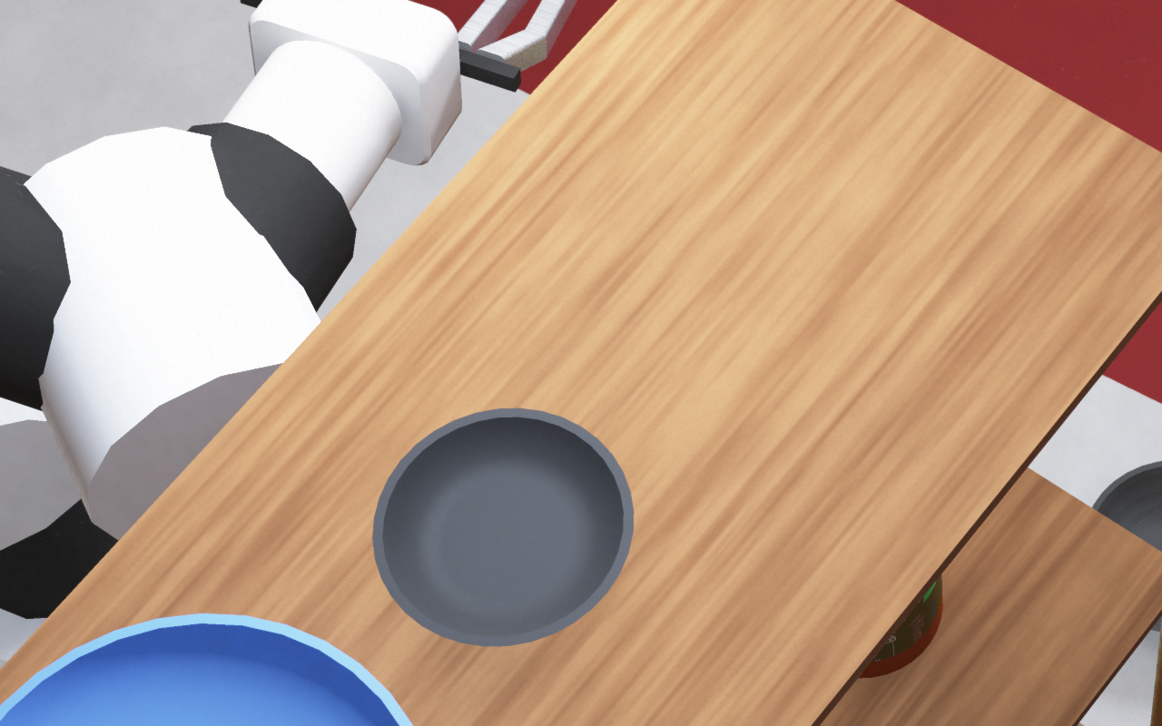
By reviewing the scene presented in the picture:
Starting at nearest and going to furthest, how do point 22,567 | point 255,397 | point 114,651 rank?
point 114,651 → point 255,397 → point 22,567

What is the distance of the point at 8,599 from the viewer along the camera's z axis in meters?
1.433

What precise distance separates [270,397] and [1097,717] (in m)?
0.615

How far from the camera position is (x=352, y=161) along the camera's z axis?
1.080m

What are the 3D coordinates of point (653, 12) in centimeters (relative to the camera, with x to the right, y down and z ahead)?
(2.3, -11.2, 95.4)

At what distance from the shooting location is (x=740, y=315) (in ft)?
2.941

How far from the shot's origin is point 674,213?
917 millimetres

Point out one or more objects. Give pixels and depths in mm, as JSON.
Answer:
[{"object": "bowl", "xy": [503, 527], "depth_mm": 868}]

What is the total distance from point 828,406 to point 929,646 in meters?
0.271

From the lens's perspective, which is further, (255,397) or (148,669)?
(255,397)

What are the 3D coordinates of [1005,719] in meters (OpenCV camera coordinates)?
(0.157, 0.132, 1.108)

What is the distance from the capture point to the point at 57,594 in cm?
143.0

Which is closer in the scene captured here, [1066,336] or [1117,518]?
[1066,336]

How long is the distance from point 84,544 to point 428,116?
39.9 cm

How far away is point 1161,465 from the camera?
142.8 centimetres

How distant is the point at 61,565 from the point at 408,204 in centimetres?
29.2

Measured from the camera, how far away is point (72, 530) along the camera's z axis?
1399 millimetres

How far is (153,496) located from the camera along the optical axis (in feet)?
3.339
